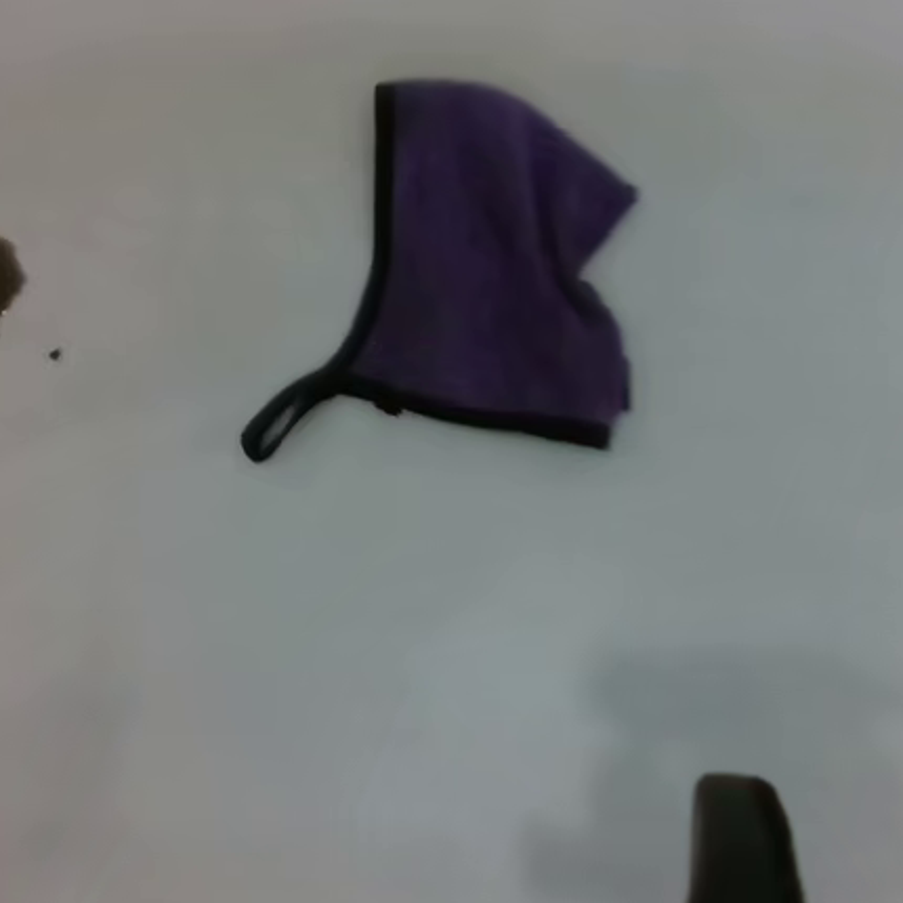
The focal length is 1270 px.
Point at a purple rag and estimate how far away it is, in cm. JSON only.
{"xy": [477, 330], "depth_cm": 49.5}
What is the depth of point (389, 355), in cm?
49.4
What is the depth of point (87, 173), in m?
0.515
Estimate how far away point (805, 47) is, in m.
0.523
